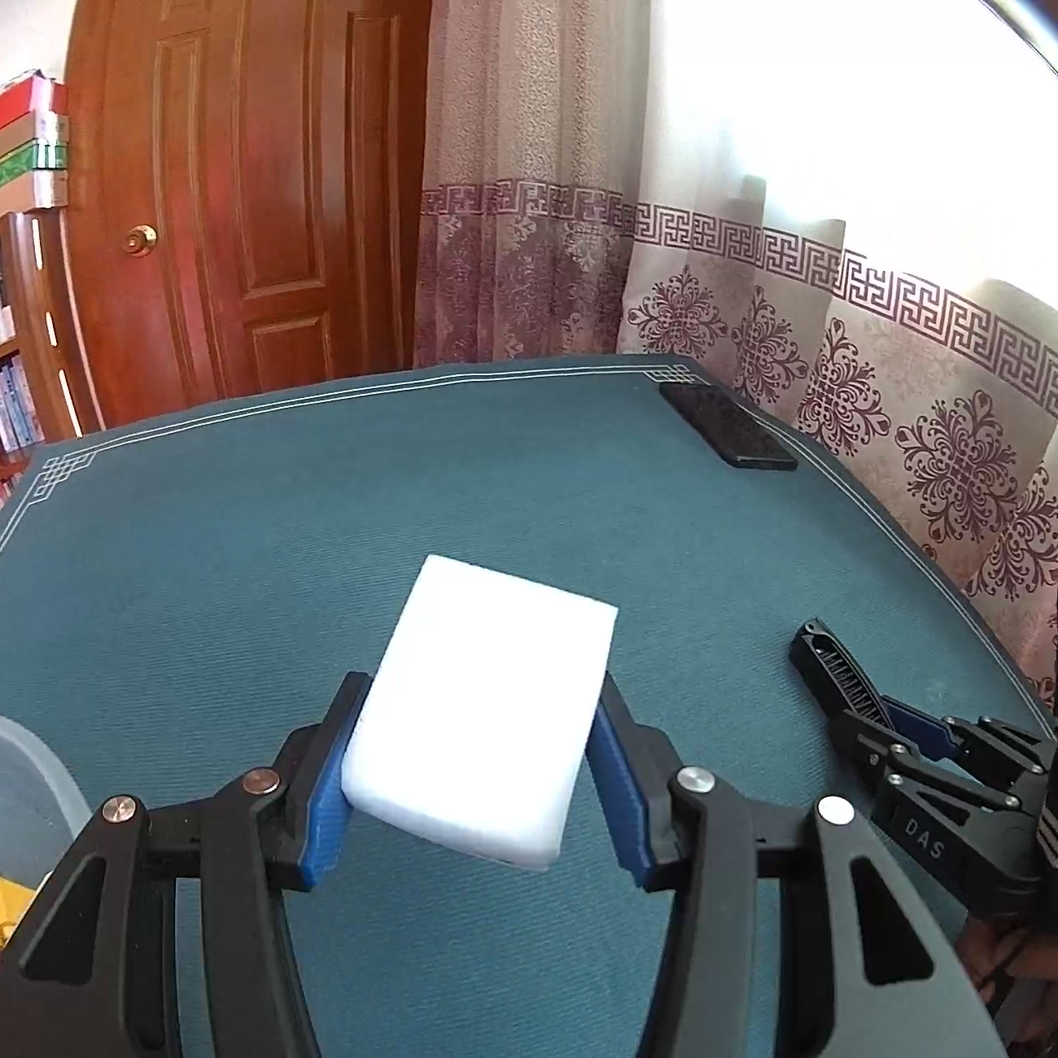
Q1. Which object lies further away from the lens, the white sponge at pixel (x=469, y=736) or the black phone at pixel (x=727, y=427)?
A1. The black phone

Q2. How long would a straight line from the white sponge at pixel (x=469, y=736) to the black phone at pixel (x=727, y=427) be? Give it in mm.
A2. Approximately 418 millimetres

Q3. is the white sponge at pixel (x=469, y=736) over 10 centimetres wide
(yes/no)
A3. No

